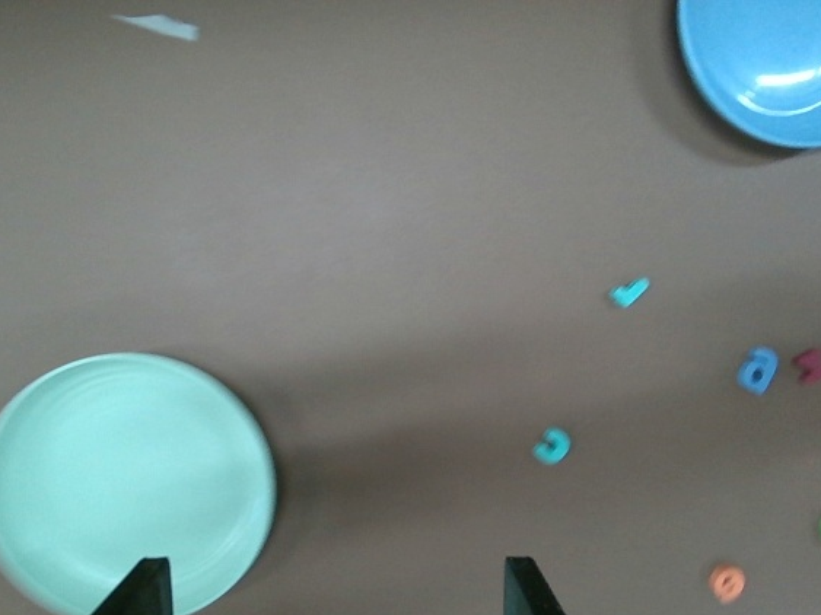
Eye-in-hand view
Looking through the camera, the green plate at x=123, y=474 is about 16.1 inches away.
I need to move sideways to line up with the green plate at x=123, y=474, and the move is 6.8 inches left.
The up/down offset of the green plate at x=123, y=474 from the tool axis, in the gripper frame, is 1.8 inches down.
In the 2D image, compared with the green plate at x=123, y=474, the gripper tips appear lower.
